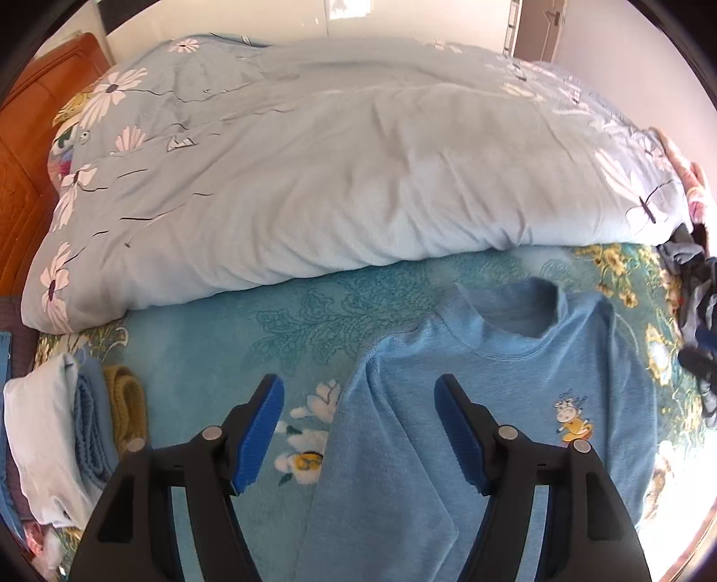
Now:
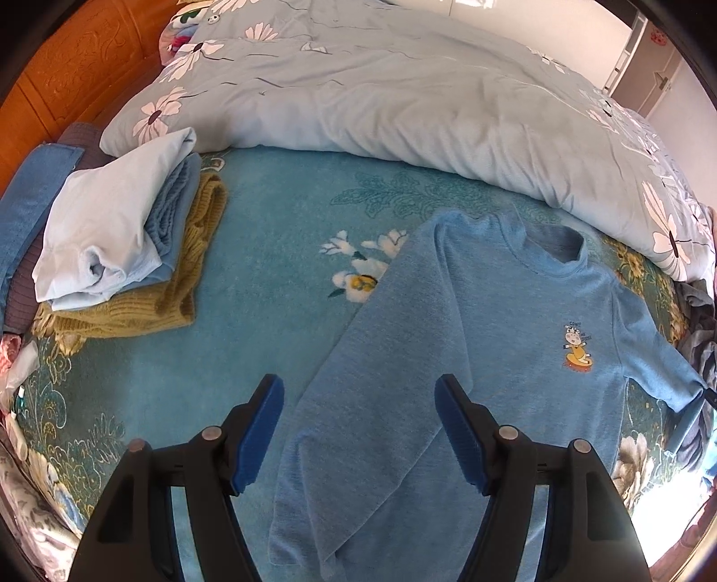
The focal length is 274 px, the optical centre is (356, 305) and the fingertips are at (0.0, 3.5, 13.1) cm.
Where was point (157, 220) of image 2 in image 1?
[87, 463]
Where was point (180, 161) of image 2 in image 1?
[74, 390]
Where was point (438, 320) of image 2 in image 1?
[399, 495]
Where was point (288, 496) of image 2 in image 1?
out of view
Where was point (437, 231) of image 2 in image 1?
[369, 373]
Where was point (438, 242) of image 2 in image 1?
[374, 388]
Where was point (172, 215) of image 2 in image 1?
[99, 441]
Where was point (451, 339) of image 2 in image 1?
[419, 507]
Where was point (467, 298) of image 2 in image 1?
[429, 442]
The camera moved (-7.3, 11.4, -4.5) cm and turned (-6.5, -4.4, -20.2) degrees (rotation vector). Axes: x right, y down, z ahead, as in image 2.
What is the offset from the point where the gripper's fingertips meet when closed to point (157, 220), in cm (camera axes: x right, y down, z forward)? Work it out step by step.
Same point in image 1: (87, 463)
Lens distortion: too large to triangulate
Depth ~ 18.8 cm
Right of the camera ~ -17.8 cm
Down from the camera ~ -7.6 cm
From the fingertips = (right, down, depth) - fingertips = (-17.8, -7.6, 18.8) - (0.0, 3.5, 13.1) = (-17.8, -11.1, 5.7) cm
Would closing now pinch that exact spot? no
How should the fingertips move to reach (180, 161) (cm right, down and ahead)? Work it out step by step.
Same point in image 1: (74, 390)
Lens distortion: too large to triangulate
Depth ~ 20.0 cm
Right of the camera ~ -17.3 cm
Down from the camera ~ -14.1 cm
From the fingertips = (right, down, depth) - fingertips = (-17.3, -14.1, 20.0) - (0.0, 3.5, 13.1) = (-17.3, -17.6, 6.9) cm
Would closing now pinch that exact spot? no
